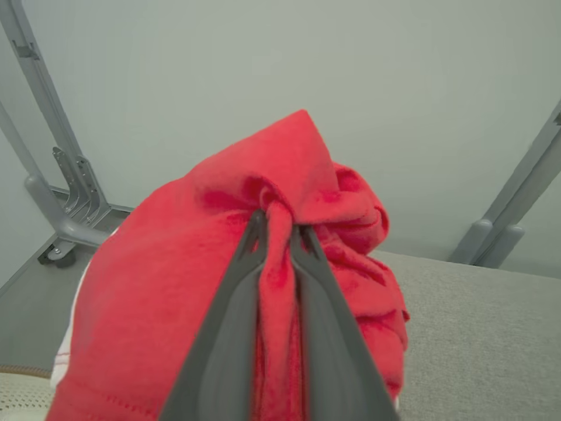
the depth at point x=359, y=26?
42.9 centimetres

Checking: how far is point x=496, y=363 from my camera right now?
26.7 centimetres

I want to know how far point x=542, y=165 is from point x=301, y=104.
45.8 centimetres

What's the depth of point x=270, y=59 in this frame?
48.4 centimetres

